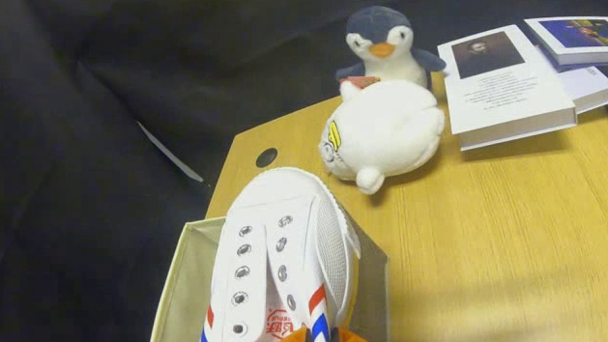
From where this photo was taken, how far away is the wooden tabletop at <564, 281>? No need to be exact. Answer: 0.23 meters
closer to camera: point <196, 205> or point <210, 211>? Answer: Point <210, 211>
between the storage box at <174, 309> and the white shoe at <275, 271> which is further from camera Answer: The storage box
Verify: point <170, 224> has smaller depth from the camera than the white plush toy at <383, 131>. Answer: No
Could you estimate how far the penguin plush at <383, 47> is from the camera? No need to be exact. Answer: 0.43 meters
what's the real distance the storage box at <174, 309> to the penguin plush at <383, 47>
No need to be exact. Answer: 0.47 meters
